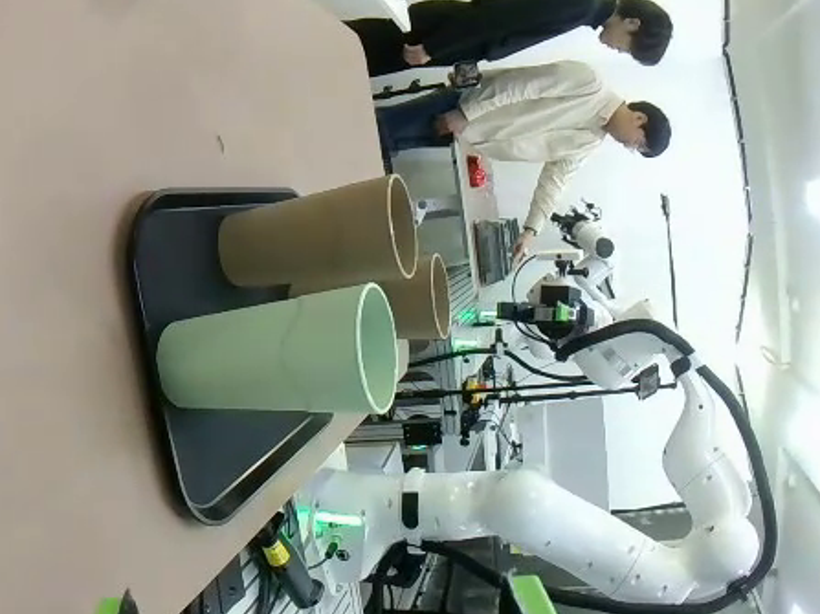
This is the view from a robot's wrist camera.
### If the photo is revealed on screen with a downward wipe, which of the tan cup near x=318, y=230 or the mint cup near x=283, y=349 shows up first?
the tan cup

### Which way should the mint cup near x=283, y=349 slide to reach the farther side edge of the photo, left or right?
right

### Discarding the one that sits lower in the picture, which of the tan cup near x=318, y=230 or the mint cup near x=283, y=349 is kept?
the tan cup

